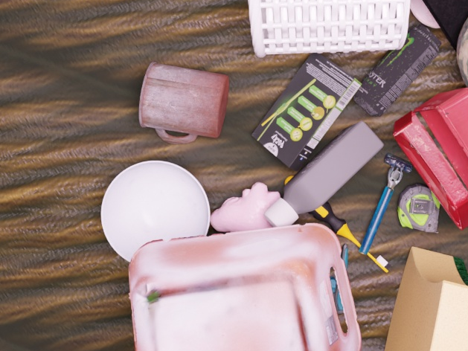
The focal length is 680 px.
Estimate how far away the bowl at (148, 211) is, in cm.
93.6
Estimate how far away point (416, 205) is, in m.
0.935
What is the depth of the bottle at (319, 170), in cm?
90.5
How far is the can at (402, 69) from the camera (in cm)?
93.6
